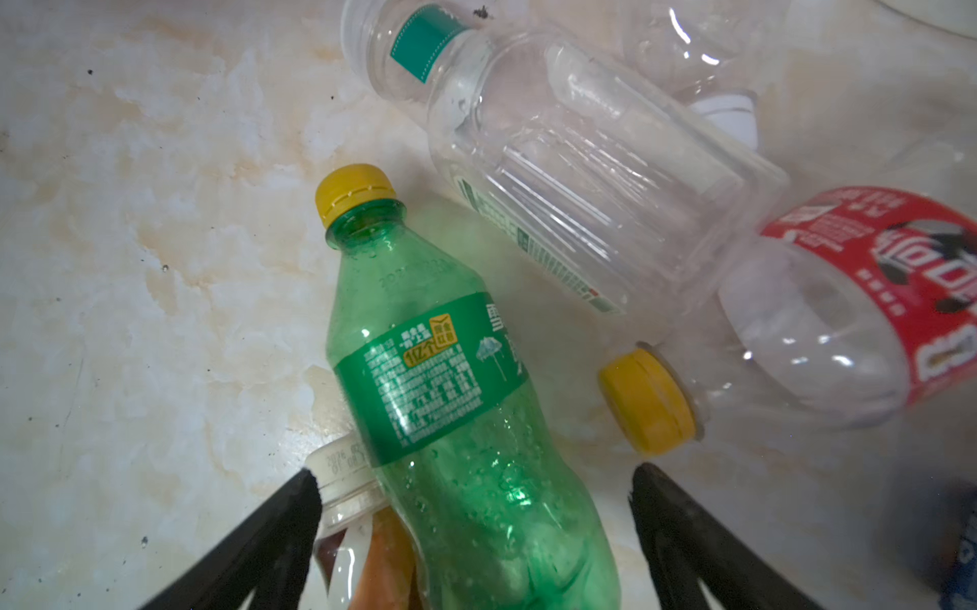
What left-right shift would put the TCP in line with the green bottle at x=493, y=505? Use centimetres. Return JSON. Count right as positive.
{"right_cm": 0.6}
